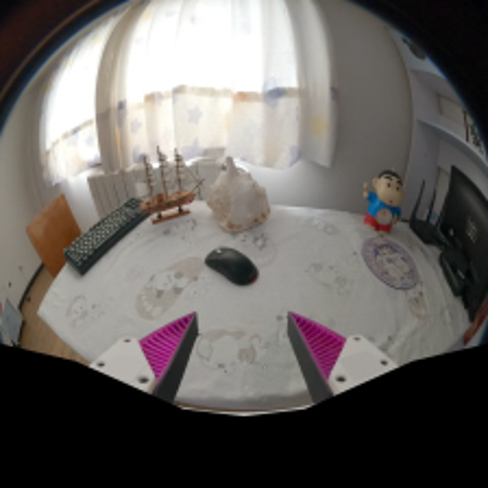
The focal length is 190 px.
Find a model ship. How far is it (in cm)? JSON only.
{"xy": [168, 188], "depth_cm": 54.3}
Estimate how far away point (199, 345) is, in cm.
28.4
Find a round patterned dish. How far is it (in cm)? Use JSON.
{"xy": [393, 264], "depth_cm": 42.9}
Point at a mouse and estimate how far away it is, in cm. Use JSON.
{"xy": [232, 266], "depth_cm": 40.1}
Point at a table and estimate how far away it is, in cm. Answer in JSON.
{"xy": [131, 306], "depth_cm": 32.7}
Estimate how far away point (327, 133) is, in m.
0.599
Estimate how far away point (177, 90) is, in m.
0.531
